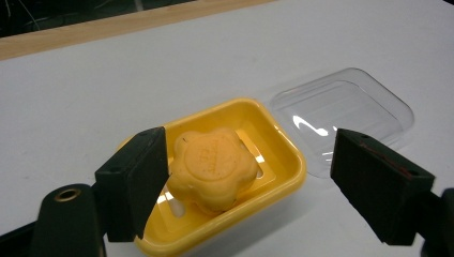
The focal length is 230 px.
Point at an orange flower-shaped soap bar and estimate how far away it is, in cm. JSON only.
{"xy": [213, 163], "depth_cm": 15.7}
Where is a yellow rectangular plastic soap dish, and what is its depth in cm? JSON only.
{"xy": [278, 145], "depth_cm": 18.9}
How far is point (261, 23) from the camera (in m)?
0.353
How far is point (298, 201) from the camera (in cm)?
19.1
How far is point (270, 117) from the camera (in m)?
0.197
